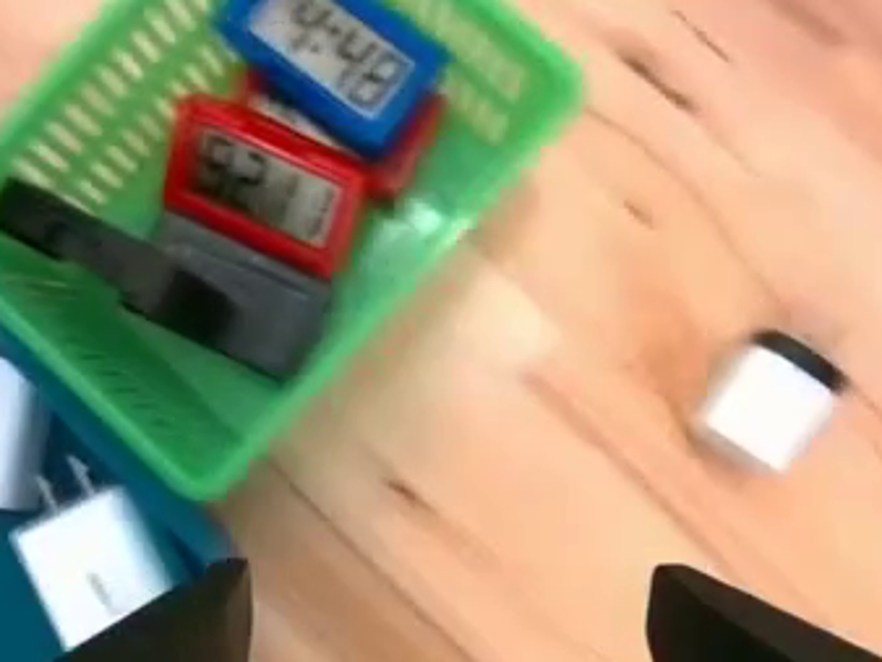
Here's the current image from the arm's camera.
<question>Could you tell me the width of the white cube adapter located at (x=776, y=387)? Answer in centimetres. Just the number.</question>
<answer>3.2</answer>
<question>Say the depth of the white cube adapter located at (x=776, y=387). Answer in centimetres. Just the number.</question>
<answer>24.6</answer>
